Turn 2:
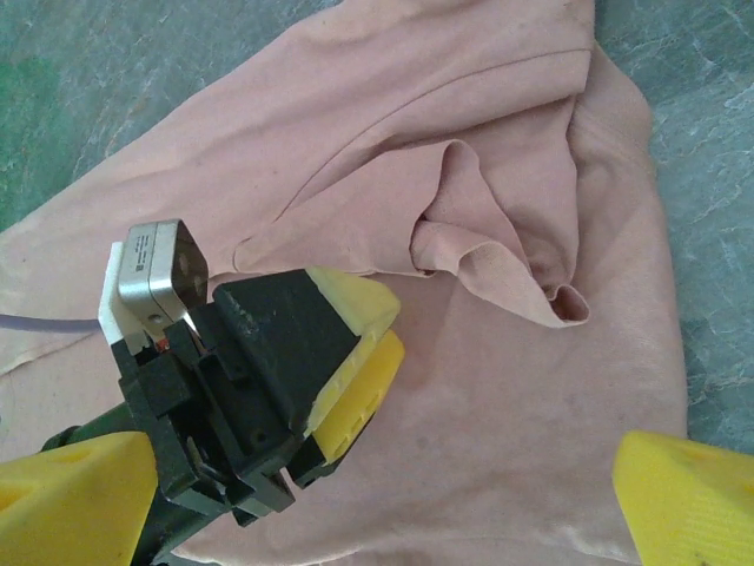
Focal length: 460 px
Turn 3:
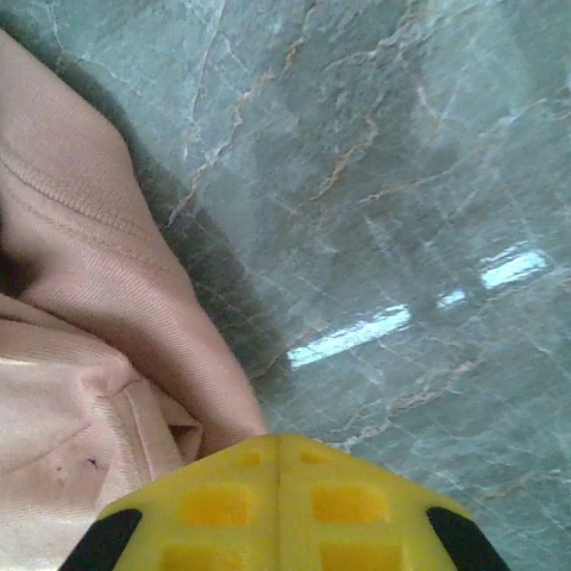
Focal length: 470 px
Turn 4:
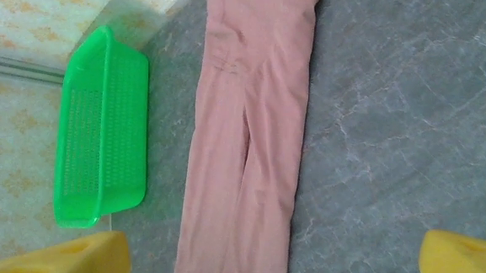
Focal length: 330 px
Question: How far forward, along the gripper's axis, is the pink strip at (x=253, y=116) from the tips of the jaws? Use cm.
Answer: 31.3

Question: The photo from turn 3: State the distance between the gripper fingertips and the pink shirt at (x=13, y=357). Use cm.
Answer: 6.1

